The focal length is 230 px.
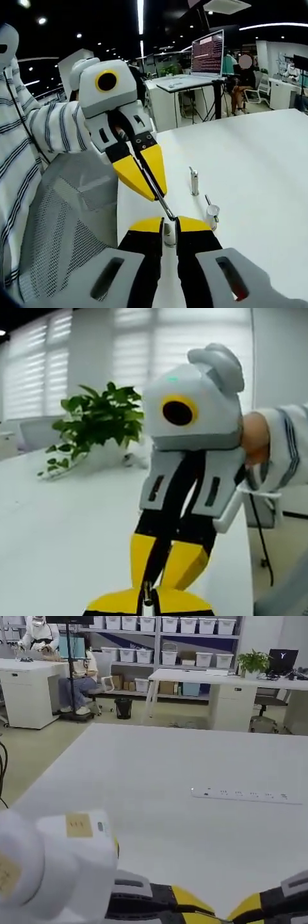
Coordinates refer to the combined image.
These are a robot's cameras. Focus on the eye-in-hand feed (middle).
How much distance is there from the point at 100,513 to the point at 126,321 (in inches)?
107.75

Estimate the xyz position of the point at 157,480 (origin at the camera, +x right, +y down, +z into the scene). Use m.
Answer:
(0.003, 0.015, 0.191)

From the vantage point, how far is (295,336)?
1809 millimetres

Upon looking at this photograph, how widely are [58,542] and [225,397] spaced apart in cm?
38.9

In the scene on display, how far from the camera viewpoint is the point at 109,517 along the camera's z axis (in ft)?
1.665

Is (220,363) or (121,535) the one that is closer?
(220,363)

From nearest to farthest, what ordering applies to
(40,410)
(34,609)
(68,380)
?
1. (34,609)
2. (68,380)
3. (40,410)

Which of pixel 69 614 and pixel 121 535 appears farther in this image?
pixel 121 535

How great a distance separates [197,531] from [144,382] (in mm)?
2596

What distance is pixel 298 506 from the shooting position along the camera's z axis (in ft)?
6.984

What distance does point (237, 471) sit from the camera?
0.535ft

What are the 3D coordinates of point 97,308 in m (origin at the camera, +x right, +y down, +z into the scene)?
(-0.736, -2.164, 2.547)

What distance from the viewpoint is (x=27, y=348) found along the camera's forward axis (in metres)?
3.094

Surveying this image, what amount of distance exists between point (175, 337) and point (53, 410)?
6.506 feet

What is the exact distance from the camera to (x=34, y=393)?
316.8cm

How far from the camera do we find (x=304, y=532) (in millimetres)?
1836

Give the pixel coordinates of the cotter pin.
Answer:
(148, 595)

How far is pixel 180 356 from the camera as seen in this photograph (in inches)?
92.18
